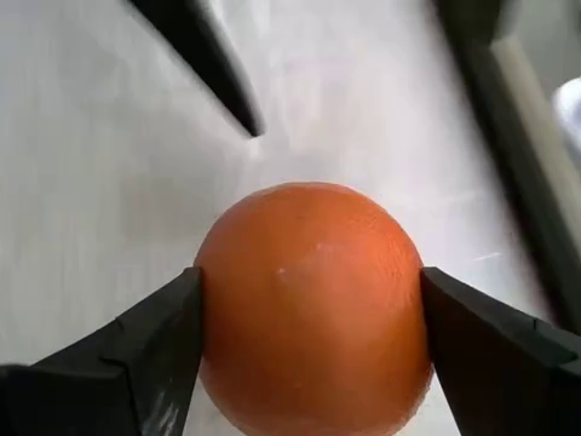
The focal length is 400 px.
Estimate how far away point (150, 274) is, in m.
0.18
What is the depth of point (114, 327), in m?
0.07
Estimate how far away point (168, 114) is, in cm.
20.9
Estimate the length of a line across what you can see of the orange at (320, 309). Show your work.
Actual size ≈ 5.2 cm
Endpoints: (204, 316), (420, 304)
Size in pixels = √((420 − 204)² + (316 − 304)²) = 216 px
